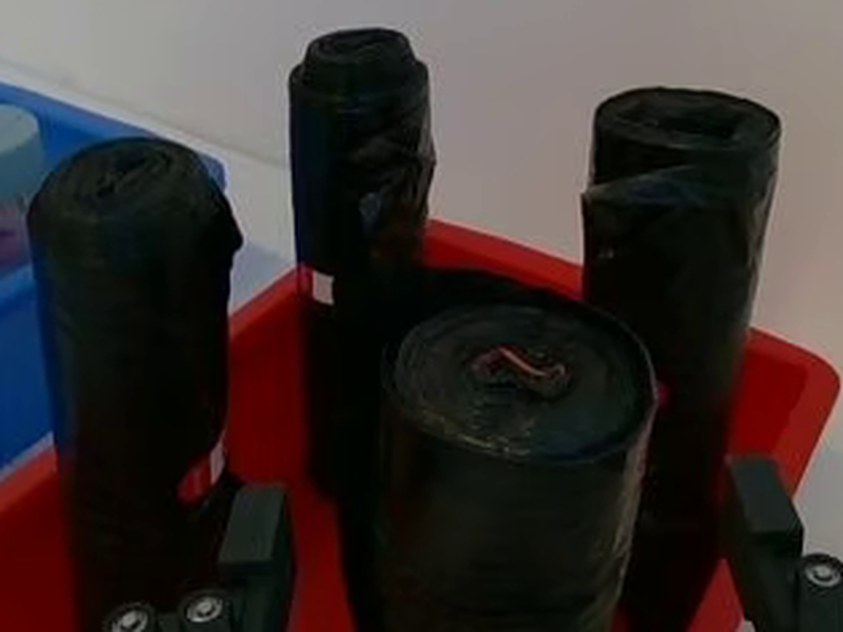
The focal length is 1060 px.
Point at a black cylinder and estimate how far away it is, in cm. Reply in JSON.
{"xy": [132, 231], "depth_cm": 20.8}
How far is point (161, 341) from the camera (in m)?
0.220
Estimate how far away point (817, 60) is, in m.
0.394
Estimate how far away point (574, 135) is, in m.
0.465
